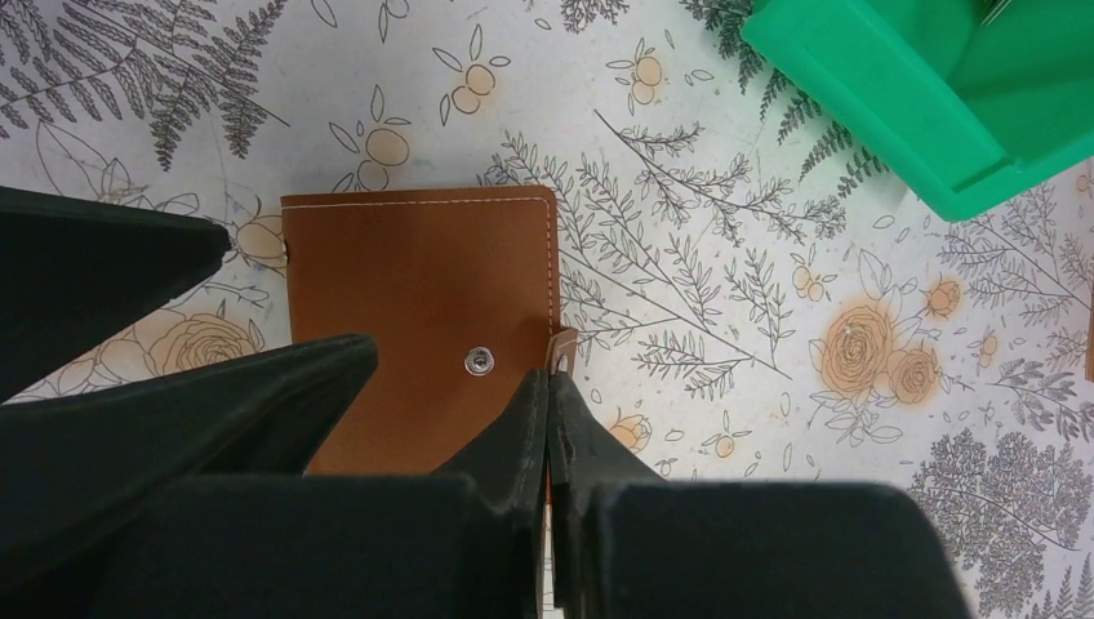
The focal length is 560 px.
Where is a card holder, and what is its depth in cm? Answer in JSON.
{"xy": [423, 270], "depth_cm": 16.1}
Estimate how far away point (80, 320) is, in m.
0.111
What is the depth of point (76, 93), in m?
0.144
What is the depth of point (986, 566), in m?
0.305
